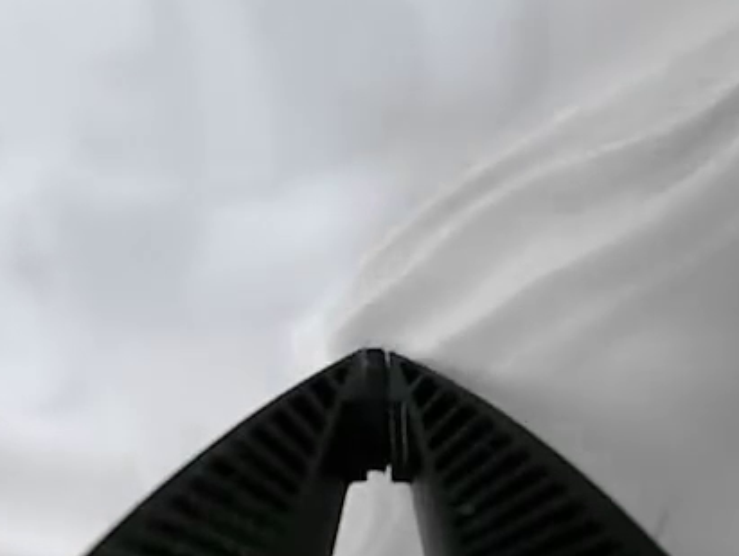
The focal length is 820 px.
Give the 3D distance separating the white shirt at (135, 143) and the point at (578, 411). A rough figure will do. Approx. 9 centimetres
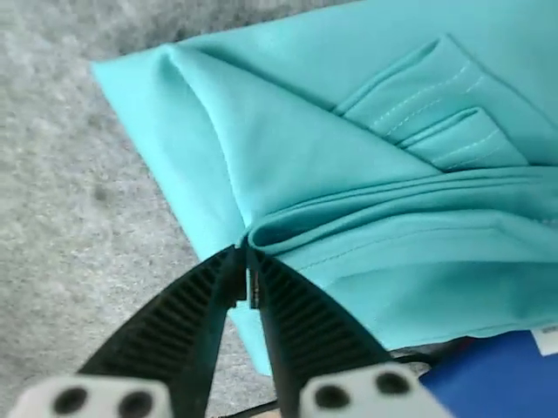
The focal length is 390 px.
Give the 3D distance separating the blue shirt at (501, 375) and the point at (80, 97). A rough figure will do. Approx. 22 centimetres
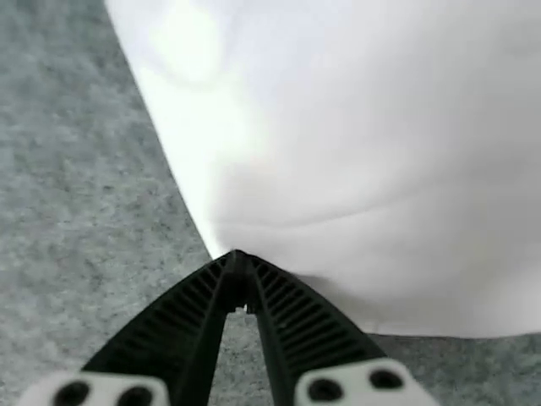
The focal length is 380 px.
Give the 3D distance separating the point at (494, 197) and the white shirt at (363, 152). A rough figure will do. Approx. 4 centimetres
